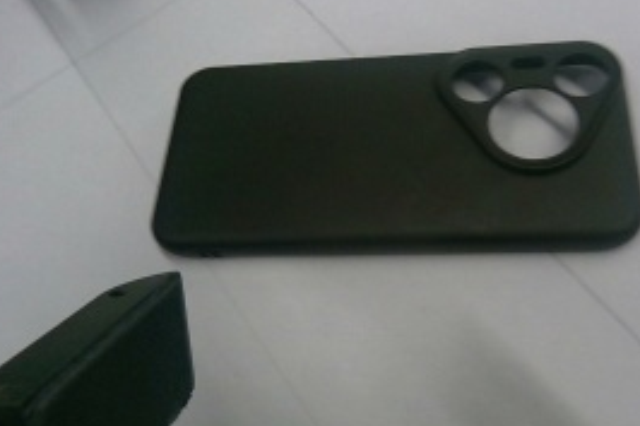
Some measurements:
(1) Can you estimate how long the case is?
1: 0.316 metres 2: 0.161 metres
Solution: 2
